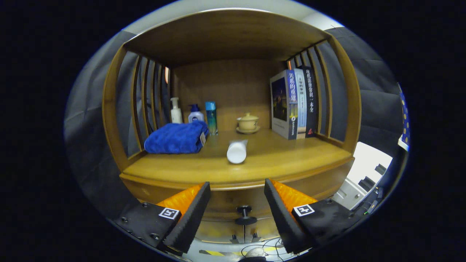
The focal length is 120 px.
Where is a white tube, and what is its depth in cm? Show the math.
Pixel: (237, 151)
Edge pixels: (227, 150), (246, 152)
Apparent span = √((246 − 227)² + (152 − 150)²) = 19 px
Actual span ≈ 4.1 cm
Distance = focal length × actual span / apparent span = 120 × 4.1 / 19 = 25.9 cm
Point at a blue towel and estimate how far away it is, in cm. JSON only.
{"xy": [176, 137], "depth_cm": 30.7}
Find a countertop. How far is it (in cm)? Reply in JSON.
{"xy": [291, 160], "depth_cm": 24.4}
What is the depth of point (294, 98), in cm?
32.4
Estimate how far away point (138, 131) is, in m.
0.273
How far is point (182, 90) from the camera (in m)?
0.489
